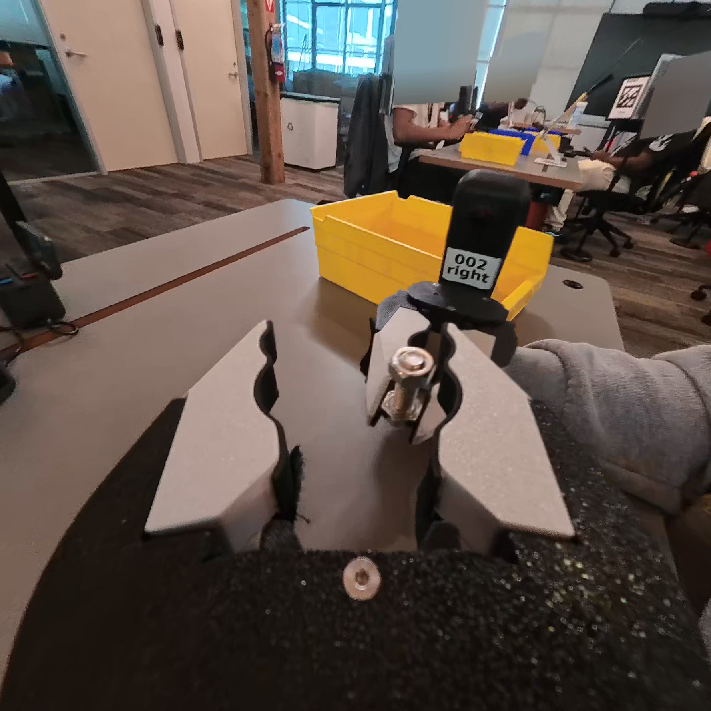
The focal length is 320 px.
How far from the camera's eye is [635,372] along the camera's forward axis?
0.272 metres

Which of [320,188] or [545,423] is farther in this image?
[320,188]

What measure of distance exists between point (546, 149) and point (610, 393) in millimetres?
2618

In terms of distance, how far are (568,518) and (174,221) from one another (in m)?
2.949

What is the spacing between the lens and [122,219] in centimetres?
238.0

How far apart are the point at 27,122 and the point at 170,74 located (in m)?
1.443

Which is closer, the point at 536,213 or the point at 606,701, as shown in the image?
the point at 606,701

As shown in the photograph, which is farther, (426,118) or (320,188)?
(320,188)

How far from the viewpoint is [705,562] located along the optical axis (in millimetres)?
229

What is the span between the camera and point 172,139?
375.8 centimetres

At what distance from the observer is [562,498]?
0.065m

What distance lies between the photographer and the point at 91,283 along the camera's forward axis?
44.3 cm

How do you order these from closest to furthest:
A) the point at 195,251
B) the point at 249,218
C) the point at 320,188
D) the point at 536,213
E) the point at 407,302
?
1. the point at 407,302
2. the point at 195,251
3. the point at 249,218
4. the point at 536,213
5. the point at 320,188

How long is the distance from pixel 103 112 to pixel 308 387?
4.349 metres

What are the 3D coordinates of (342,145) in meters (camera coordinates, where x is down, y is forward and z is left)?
(-3.107, 4.752, 0.196)

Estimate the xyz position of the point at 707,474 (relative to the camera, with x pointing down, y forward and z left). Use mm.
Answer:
(92, 249, -274)

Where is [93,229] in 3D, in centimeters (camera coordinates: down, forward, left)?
(-85.1, 218.3, 176.9)

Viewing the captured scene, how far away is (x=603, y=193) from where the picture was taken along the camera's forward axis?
8.010 ft

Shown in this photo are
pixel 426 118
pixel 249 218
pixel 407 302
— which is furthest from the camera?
pixel 426 118

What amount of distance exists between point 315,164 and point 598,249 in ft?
10.975

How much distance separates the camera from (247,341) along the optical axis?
0.114 m

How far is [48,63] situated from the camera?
2.738 m

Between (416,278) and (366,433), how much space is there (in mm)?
201
